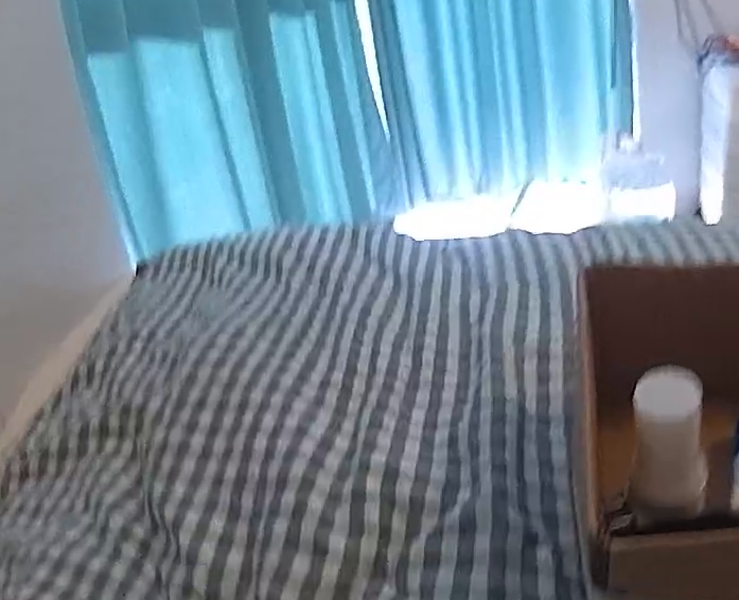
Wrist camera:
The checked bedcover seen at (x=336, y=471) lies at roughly 15.6 inches from the camera.
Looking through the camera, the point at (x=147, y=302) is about 26.8 inches away.
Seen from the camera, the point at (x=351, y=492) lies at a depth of 14.9 inches.
